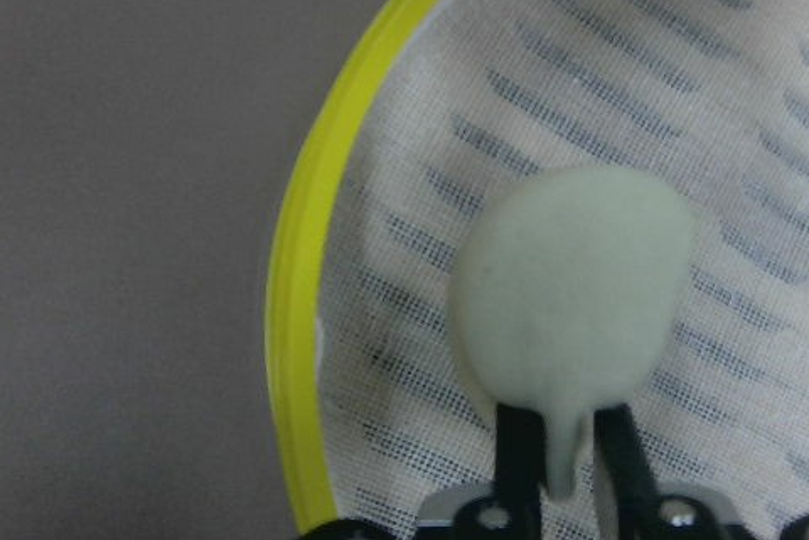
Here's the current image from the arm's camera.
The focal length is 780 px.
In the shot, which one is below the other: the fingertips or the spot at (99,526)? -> the spot at (99,526)
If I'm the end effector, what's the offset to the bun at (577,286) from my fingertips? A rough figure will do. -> right: 0.00 m / up: 0.03 m / forward: 0.01 m
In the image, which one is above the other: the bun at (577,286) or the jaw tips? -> the bun at (577,286)
